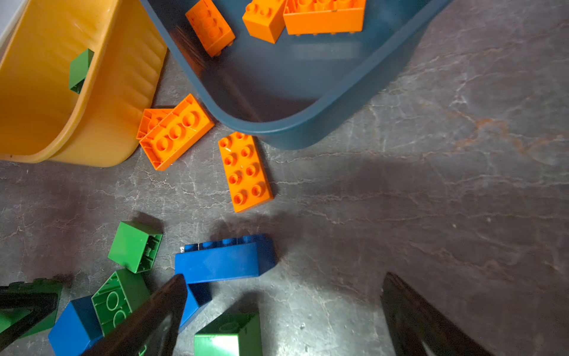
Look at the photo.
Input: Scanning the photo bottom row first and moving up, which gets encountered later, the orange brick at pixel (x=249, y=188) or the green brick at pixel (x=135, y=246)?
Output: The orange brick.
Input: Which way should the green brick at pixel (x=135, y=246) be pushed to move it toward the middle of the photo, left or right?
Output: Right.
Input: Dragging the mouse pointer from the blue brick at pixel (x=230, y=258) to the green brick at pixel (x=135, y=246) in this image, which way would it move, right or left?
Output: Left.
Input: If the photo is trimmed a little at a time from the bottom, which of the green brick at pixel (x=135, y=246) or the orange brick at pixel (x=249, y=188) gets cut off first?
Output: The green brick.
